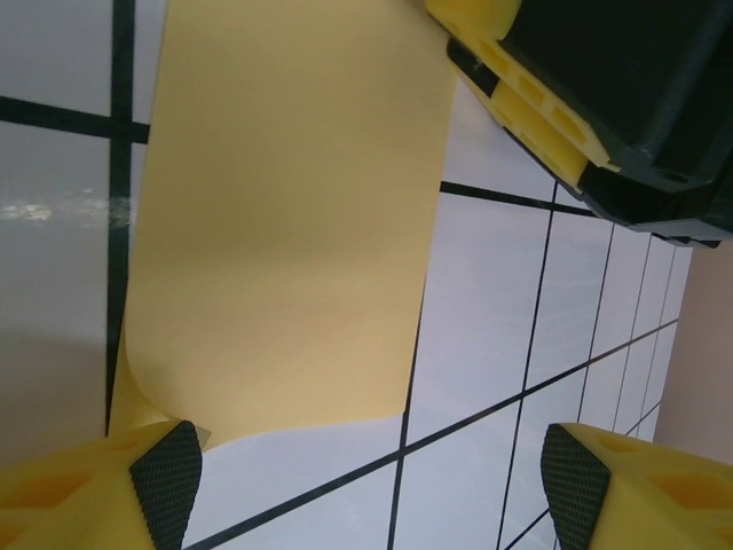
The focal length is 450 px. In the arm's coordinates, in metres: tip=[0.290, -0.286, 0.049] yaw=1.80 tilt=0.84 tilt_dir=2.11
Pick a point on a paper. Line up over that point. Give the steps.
Paper: pixel (286, 229)
Spot straight below the gripper: (262, 383)
Error right in the image ≈ 0.010 m
Error up in the image ≈ 0.041 m
Image right, in the arm's axes = (cos(yaw), sin(yaw)) = (cos(1.80), sin(1.80)) = (-0.227, 0.974)
Image up, in the arm's axes = (-sin(yaw), cos(yaw)) = (-0.974, -0.227)
Move = error right × image right + error up × image up = 0.010 × (-0.227, 0.974) + 0.041 × (-0.974, -0.227) = (-0.042, 0.000) m
Goal = tip + move = (0.290, -0.286) + (-0.042, 0.000) = (0.248, -0.286) m
Length of the move = √((-0.042)² + 0.000²) = 0.042 m
Lined up already (within 0.02 m)? 0.042 ≥ 0.02, so no
